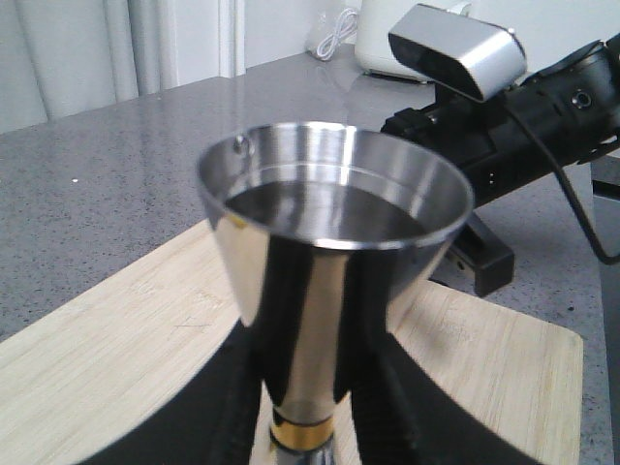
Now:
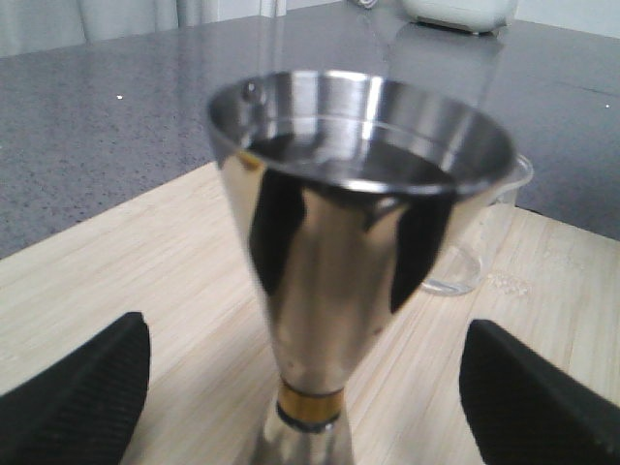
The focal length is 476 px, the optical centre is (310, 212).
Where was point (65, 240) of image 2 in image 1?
[9, 348]
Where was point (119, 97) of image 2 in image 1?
[75, 180]
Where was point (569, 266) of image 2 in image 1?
[460, 339]
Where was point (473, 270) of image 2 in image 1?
hidden
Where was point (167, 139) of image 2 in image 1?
[116, 224]
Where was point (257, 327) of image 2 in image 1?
hidden
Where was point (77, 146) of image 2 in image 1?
[31, 239]
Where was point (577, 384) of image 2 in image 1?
on the gripper
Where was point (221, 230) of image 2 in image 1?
[151, 325]
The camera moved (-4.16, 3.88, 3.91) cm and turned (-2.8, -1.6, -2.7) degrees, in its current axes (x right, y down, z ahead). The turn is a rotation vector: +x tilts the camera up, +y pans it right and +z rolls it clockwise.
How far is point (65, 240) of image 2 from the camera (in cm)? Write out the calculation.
Match in image 1: (9, 348)
Lens distortion: small
Without the rotation = (9, 348) rotated by (2.8, 1.6, 2.7) degrees = (25, 308)
Disparity in y = 308 − 240 = 68 px
Pixels from centre = 308 − 212 = 96 px
Depth = (focal length × move down − pixels from centre × move ahead) / disparity = (476 × 3.88 − 96 × 3.91) / 68 = (1846.88 − 375.36) / 68 = 1471.52 / 68 = 21.6 cm
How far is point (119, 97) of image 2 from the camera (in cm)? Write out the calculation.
Match in image 1: (75, 180)
Lens distortion: small
Without the rotation = (75, 180) rotated by (2.8, 1.6, 2.7) degrees = (92, 146)
Disparity in y = 146 − 97 = 49 px
Pixels from centre = 146 − 212 = -66 px
Depth = (focal length × move down − pixels from centre × move ahead) / disparity = (476 × 3.88 − (-66) × 3.91) / 49 = (1846.88 − (-258.06)) / 49 = 2104.94 / 49 = 43.0 cm
